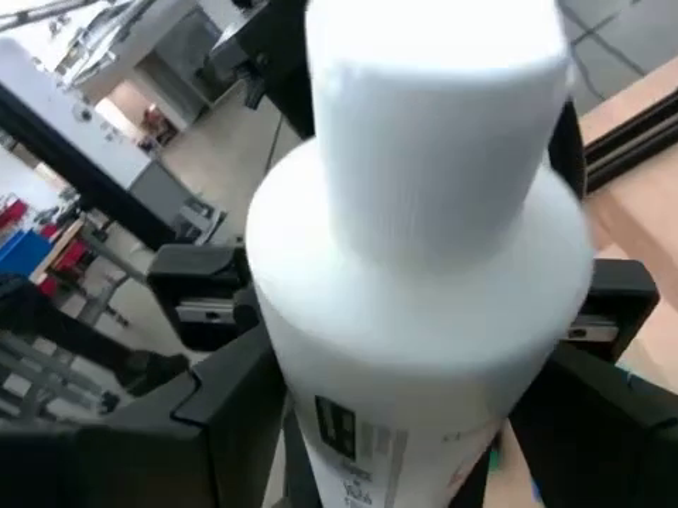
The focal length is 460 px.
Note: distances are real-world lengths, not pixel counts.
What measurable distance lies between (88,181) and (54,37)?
443.7 centimetres

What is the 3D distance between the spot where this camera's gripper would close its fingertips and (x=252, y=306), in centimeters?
6.3

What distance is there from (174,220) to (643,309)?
3.340 metres

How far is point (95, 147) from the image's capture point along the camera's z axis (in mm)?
3806

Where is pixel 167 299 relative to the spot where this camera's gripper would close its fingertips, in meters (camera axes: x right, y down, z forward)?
(-0.079, -0.001, 0.068)

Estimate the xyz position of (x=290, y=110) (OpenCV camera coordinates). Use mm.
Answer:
(-21, -64, 204)

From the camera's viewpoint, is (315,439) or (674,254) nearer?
(315,439)

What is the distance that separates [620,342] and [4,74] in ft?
14.892

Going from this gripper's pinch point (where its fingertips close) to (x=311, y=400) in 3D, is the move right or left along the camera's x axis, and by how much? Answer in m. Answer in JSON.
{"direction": "left", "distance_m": 0.017}

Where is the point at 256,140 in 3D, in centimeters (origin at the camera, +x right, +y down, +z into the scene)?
(-82.9, -114.5, 464.1)

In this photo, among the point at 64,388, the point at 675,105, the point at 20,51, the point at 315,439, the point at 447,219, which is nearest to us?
the point at 447,219

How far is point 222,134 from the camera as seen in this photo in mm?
5091

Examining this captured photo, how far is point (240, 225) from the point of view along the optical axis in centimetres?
360.0

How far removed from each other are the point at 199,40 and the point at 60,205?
88.86 inches

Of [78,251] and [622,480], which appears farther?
[78,251]

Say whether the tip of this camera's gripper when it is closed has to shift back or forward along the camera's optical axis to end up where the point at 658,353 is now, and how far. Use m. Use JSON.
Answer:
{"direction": "forward", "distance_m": 0.315}

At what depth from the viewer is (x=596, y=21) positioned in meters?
2.600

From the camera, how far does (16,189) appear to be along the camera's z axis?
4095 millimetres

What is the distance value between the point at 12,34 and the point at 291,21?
4.626 metres

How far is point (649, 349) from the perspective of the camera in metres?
0.432

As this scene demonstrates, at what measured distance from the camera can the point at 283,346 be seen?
0.215 feet

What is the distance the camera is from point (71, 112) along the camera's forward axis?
3771 millimetres

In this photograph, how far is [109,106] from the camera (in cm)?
467.3

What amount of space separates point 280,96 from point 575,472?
0.173 m

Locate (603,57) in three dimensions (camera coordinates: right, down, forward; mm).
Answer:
(1372, -1020, 2324)

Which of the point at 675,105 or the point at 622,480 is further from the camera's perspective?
the point at 675,105

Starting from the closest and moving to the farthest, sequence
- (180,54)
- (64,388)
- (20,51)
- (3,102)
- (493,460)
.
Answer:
(493,460) < (3,102) < (64,388) < (20,51) < (180,54)
